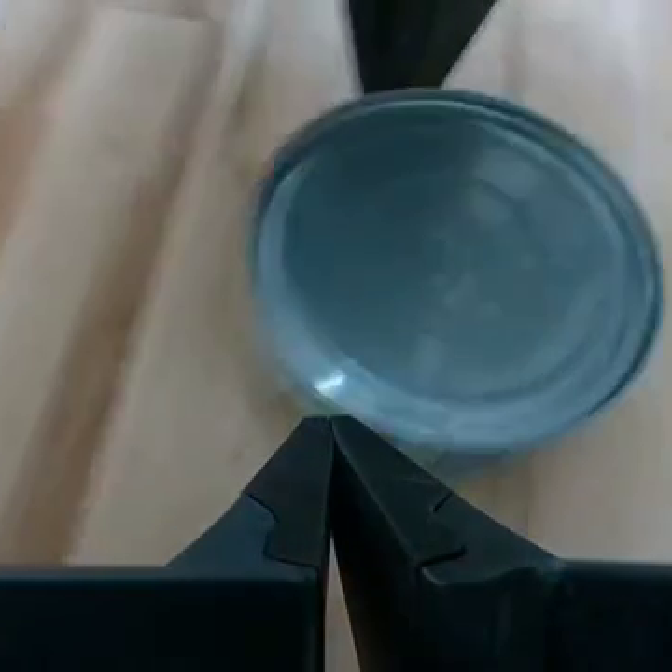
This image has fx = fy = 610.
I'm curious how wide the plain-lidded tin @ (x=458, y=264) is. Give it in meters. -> 0.084 m
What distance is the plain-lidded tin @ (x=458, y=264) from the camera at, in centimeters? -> 13.0 cm
